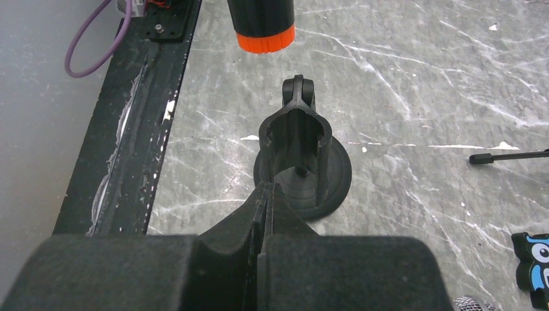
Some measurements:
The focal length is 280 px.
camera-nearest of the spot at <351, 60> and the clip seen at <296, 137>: the clip seen at <296, 137>
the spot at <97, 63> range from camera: 40 centimetres
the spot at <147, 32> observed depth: 44 centimetres
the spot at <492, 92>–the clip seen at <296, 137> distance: 32 centimetres
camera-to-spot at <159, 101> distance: 40 centimetres
